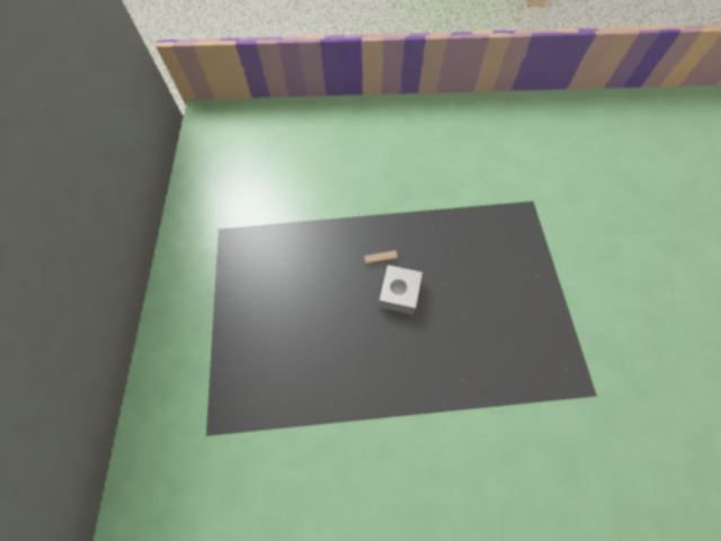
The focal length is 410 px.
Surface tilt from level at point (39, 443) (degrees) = 90
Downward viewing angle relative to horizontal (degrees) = 65
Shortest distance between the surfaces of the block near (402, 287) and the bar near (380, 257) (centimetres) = 2.7
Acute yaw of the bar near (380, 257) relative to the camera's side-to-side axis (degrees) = 10
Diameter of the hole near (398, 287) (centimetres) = 3.1
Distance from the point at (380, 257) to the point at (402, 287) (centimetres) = 7.6
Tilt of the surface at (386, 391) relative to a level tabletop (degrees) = 0
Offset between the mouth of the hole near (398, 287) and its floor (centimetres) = 2.6
